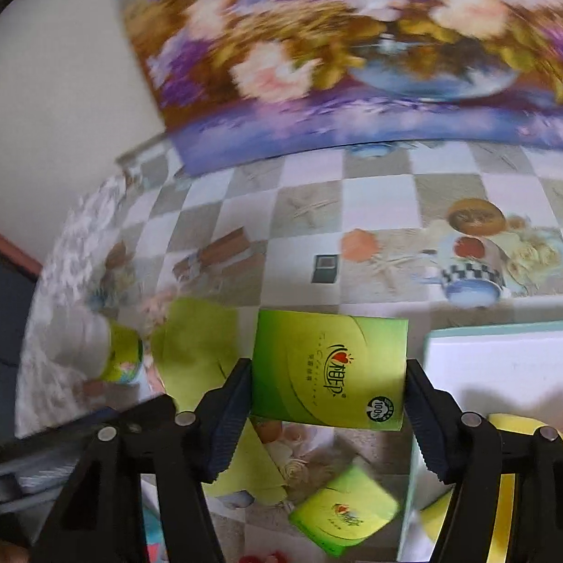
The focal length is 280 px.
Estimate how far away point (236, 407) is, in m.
0.087
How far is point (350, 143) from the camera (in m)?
0.267
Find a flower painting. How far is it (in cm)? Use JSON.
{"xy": [389, 56], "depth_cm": 18.7}
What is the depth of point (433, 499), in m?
0.136
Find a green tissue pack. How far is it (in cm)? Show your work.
Location: (334, 365)
Endpoints: (251, 364), (405, 376)
Size in pixels = √((405 - 251)² + (376 - 364)²) = 154 px
Actual size ≈ 6.1 cm
Distance from the camera = focal length × actual size / size in pixels = 280 × 6.1 / 154 = 11.1 cm
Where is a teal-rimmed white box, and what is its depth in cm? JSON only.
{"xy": [550, 328], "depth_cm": 14.0}
